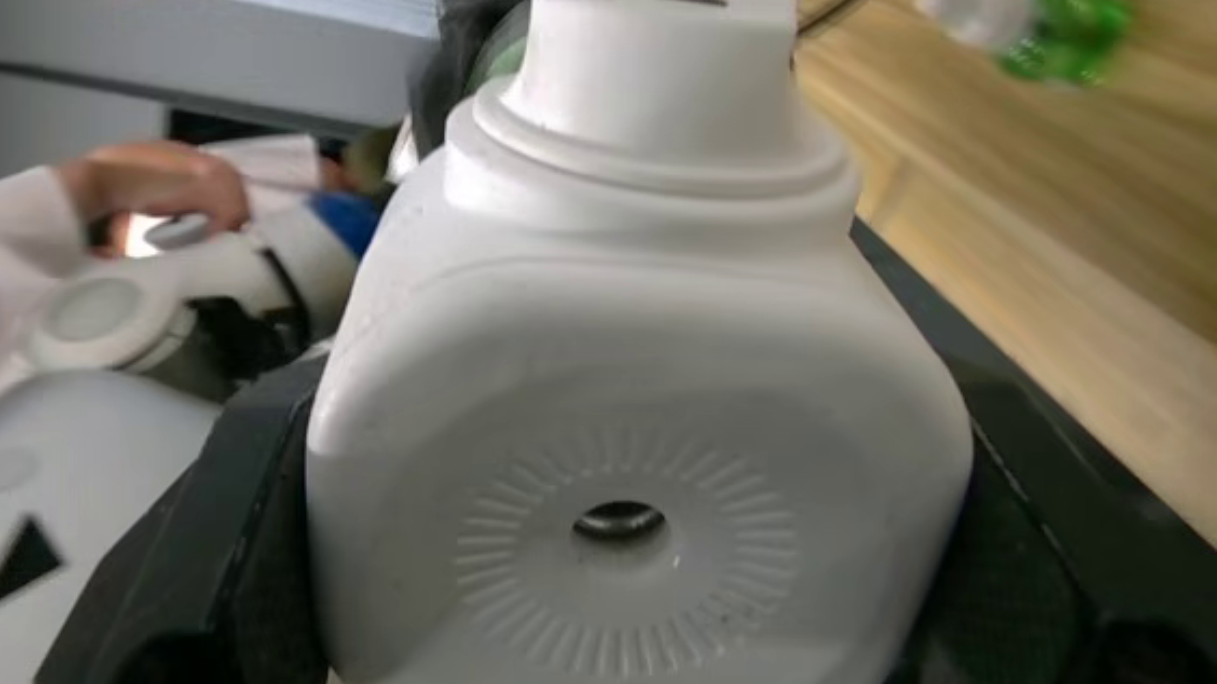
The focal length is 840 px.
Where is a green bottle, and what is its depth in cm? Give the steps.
Pixel: (1051, 29)
Endpoints: (919, 10), (1122, 38)
Span in pixels = √((1122 − 919)² + (38 − 10)²) = 205 px
Real span ≈ 8.0 cm
Distance = focal length × real span ÷ span in pixels = 840 × 8.0 ÷ 205 = 32.8 cm
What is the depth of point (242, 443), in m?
0.07
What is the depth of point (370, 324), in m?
0.07
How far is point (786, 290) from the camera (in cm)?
6.4
